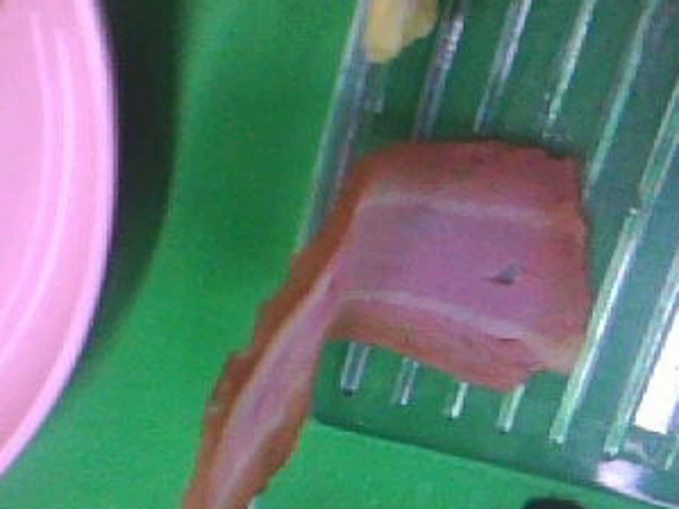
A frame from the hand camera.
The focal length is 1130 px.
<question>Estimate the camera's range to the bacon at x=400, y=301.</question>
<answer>0.228 metres.</answer>
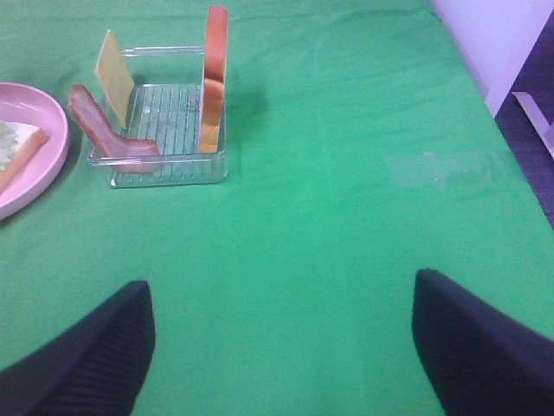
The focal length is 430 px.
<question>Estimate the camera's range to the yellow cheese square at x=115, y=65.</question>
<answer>0.504 metres.</answer>
